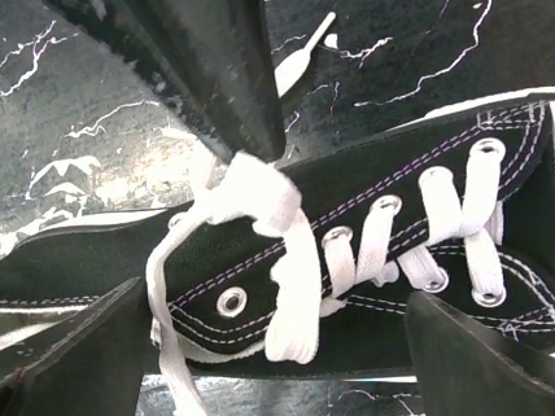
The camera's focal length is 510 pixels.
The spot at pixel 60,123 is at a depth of 23.1 cm.
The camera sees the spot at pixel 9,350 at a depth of 9.5 cm.
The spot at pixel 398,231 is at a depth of 13.9 cm.
